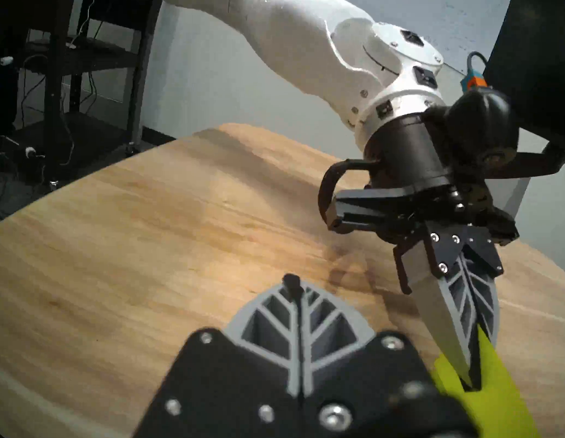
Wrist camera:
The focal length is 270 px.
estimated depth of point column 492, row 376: 0.1 m.
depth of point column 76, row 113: 1.5 m.
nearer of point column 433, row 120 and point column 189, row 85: Point column 433, row 120.
